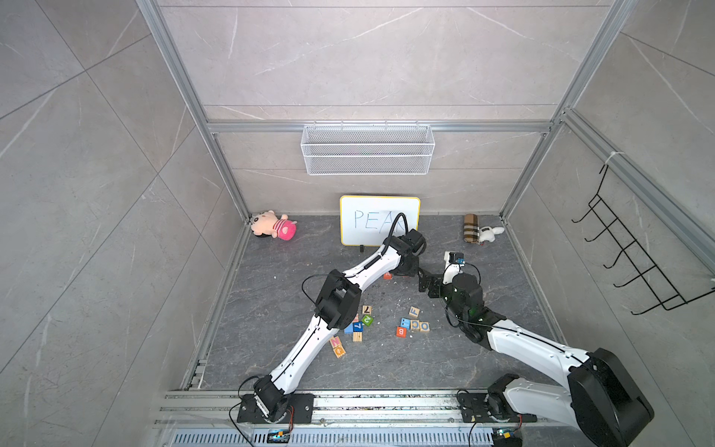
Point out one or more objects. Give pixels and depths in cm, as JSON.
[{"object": "plaid white plush toy", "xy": [473, 233], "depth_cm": 111.9}, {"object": "orange wooden block", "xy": [339, 351], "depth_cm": 84.2}, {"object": "white wire mesh basket", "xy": [323, 154], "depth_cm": 95.5}, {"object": "green 2 block", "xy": [367, 320], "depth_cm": 90.6}, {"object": "black wire hook rack", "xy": [669, 297], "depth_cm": 59.3}, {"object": "pink striped plush pig", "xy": [266, 222], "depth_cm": 110.9}]
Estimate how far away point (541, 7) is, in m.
0.707
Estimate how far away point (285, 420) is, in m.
0.731
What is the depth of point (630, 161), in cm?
69.2
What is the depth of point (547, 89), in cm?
86.5
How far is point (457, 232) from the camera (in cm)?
116.5
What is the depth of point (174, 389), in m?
0.810
